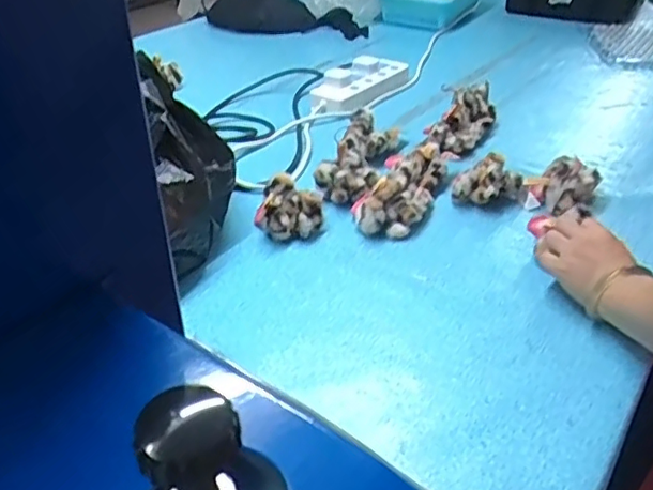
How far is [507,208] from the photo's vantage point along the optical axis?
0.833 metres

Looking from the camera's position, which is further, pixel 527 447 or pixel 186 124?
pixel 186 124

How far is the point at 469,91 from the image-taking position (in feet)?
3.596

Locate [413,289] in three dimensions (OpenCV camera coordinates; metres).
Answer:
(0.095, 0.049, 0.685)

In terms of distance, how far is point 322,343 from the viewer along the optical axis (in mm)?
619

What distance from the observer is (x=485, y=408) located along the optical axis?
0.545 m

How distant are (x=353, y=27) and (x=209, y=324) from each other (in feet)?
3.979

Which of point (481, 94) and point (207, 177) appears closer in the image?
point (207, 177)

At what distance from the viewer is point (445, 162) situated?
34.32 inches

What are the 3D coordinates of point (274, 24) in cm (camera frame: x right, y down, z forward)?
(-13.1, -55.7, 157.7)

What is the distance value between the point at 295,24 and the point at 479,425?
1335 mm

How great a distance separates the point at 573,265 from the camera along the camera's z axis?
2.106ft

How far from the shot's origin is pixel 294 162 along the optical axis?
0.986 meters

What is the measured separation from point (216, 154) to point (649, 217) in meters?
0.567

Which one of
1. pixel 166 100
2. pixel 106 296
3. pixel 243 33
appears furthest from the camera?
pixel 243 33

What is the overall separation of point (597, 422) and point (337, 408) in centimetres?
22.1

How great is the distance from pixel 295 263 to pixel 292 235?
4.5 centimetres

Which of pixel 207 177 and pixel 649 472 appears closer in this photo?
pixel 207 177

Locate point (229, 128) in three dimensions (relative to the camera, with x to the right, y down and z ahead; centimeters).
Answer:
(-16.8, -20.2, 108.6)

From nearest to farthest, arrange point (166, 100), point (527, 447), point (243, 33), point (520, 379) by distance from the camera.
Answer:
1. point (527, 447)
2. point (520, 379)
3. point (166, 100)
4. point (243, 33)

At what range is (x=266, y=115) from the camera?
110.9 cm

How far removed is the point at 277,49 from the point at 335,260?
1001 mm

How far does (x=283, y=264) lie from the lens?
0.736m
